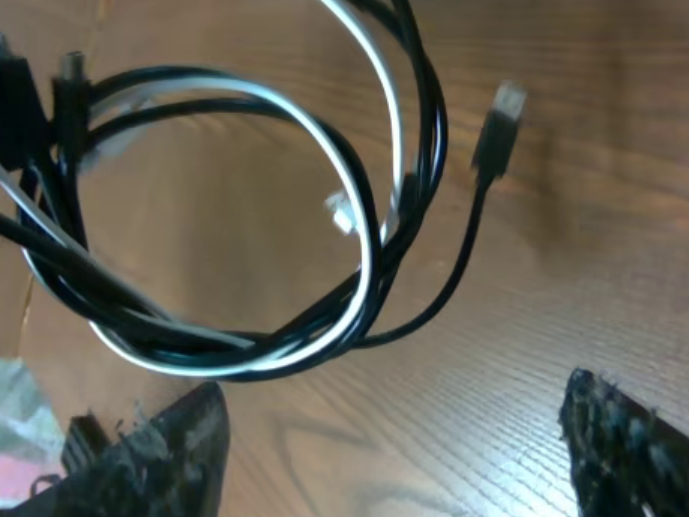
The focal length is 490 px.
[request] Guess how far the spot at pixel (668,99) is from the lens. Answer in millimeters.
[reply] 221 millimeters
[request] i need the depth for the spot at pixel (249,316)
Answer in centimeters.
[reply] 43.6 centimeters
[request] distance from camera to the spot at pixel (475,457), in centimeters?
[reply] 26.9 centimeters
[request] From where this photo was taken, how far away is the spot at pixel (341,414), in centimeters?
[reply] 34.4 centimeters
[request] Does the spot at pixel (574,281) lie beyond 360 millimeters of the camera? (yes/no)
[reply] no
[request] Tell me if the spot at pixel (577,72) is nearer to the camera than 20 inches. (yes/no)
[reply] yes
